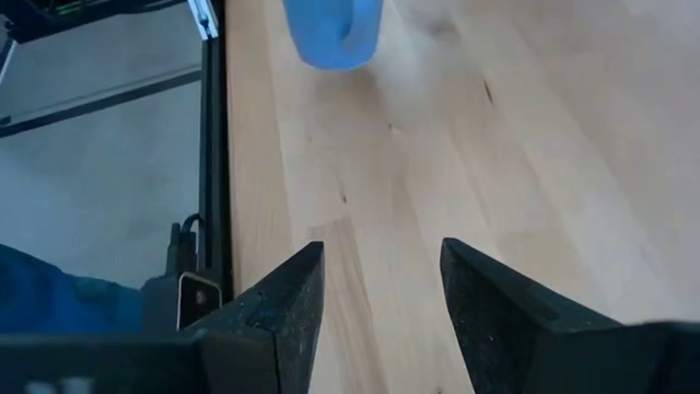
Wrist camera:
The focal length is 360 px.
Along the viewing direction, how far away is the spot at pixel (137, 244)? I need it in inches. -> 50.8
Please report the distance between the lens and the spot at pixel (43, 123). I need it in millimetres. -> 1705
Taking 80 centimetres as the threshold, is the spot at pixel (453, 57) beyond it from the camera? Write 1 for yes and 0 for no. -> 0
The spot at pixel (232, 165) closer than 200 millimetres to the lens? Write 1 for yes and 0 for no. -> 0
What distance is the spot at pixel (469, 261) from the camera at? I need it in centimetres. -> 8.8
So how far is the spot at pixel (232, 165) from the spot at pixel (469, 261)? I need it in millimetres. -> 271
